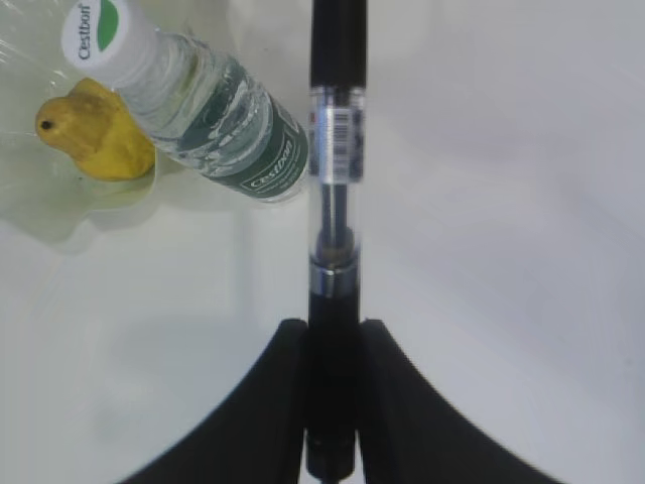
Question: Can you tell how far the yellow pear at column 96, row 132 is from the camera?
Options: 32.6 centimeters | 61.8 centimeters
Answer: 32.6 centimeters

Question: Depth estimate for the point at column 253, row 333, please.
Options: 33.6 centimeters | 22.4 centimeters
Answer: 33.6 centimeters

Question: Which is at less depth: the point at column 293, row 449 or the point at column 515, row 270?
Options: the point at column 293, row 449 | the point at column 515, row 270
Answer: the point at column 293, row 449

Question: I'd like the distance from the camera to the point at column 363, row 387.
Options: 6.7 centimeters | 9.9 centimeters
Answer: 9.9 centimeters

Question: Which sits further from the lens, the point at column 16, row 440 or the point at column 601, row 439?
Options: the point at column 601, row 439 | the point at column 16, row 440
Answer: the point at column 16, row 440

Question: Is the gap between the camera and the point at column 125, row 157 smaller than 16 centimeters?
Options: No | Yes
Answer: No

Question: If you measured straight from the point at column 125, row 157 to the point at column 363, row 387 with a ruler, what would you get?
Options: 54.4 centimeters | 9.0 centimeters | 16.3 centimeters | 29.8 centimeters
Answer: 29.8 centimeters

